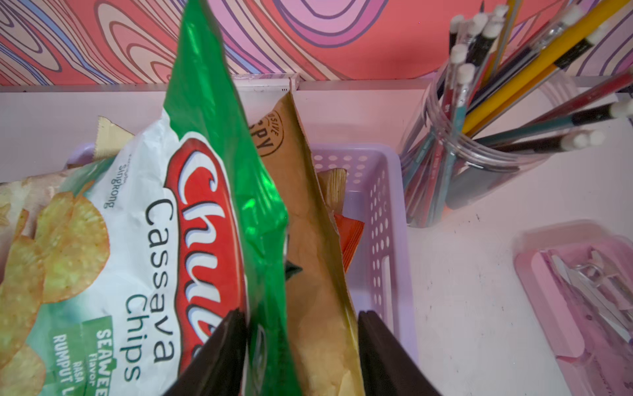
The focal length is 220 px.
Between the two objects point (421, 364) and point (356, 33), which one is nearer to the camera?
point (421, 364)

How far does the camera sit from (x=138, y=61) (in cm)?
37.6

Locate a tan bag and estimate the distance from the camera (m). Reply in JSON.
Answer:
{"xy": [308, 223], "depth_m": 0.150}

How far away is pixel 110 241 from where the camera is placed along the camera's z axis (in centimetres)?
12.8

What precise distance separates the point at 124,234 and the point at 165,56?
0.36 m

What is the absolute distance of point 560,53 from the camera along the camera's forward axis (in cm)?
12.3

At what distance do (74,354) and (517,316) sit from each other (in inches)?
14.09

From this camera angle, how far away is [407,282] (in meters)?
0.17

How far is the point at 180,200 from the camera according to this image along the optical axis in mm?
113

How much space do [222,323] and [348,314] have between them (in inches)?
3.48

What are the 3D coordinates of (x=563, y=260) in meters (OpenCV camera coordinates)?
(0.260, 0.059, 0.224)

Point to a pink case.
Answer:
(575, 291)

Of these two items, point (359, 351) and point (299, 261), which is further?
point (299, 261)

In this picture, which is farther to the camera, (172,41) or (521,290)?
(172,41)

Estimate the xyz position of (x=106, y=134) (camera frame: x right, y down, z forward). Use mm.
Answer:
(-202, -60, 224)

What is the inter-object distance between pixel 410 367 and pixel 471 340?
22.6 centimetres

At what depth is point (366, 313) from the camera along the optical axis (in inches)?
3.51

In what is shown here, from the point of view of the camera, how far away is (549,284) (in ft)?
0.71

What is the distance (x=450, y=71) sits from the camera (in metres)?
0.12
